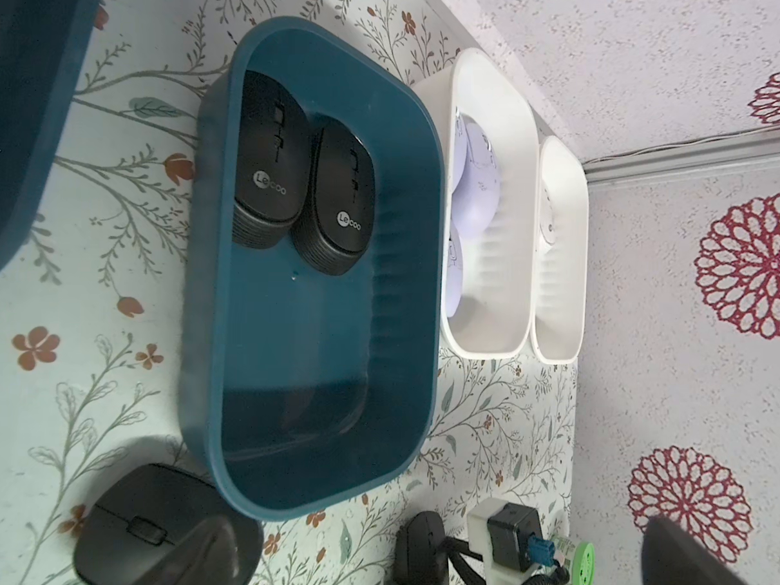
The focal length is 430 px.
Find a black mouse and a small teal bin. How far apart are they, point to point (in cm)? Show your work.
Black mouse: pixel (274, 129), depth ≈ 25.6 cm
Small teal bin: pixel (308, 352), depth ≈ 30.1 cm
Difference in the image plane ≈ 13.0 cm
Depth difference = 30.1 - 25.6 = 4.5 cm
Distance = √(difference in the image plane² + depth difference²) = √(13.0² + 4.5²) = 13.8 cm
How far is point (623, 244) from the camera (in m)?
0.80
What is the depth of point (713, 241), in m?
0.71
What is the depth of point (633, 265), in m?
0.79
